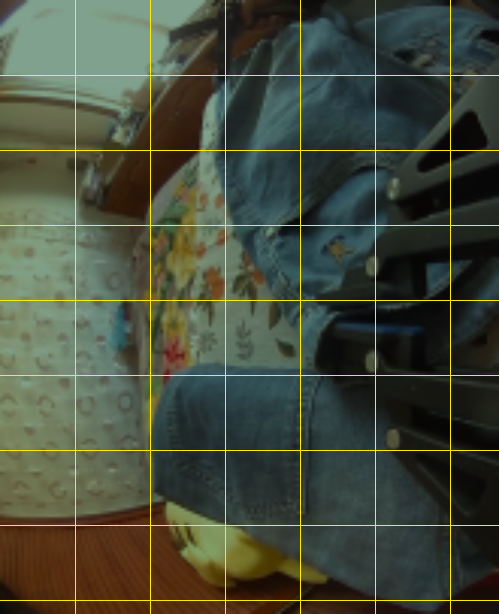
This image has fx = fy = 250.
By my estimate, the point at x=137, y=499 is 134.1 cm from the camera.
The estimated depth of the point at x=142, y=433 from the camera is 158.7 cm.
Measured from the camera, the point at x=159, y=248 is 111.1 cm away.
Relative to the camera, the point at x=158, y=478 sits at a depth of 18.1 cm.
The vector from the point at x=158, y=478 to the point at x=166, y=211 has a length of 118.4 cm.
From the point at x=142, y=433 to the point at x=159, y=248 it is 136.4 cm.
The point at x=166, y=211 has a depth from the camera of 112.8 cm.
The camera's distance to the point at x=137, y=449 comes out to 151.6 cm.
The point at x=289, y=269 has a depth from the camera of 16.2 cm.
